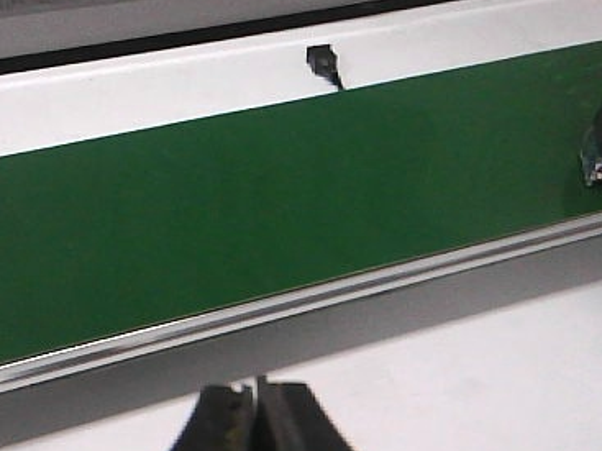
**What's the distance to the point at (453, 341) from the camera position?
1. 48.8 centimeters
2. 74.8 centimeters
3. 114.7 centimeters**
1.

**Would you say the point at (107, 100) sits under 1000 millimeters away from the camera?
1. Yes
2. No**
1.

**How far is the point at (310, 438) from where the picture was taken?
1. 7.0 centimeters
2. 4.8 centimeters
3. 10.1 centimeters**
3.

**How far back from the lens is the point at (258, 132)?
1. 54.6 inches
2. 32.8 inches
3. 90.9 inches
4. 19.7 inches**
4.

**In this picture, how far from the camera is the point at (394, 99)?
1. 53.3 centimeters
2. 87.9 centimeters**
1.

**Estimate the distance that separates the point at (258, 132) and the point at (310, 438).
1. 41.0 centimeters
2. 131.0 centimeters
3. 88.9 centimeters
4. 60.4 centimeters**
1.

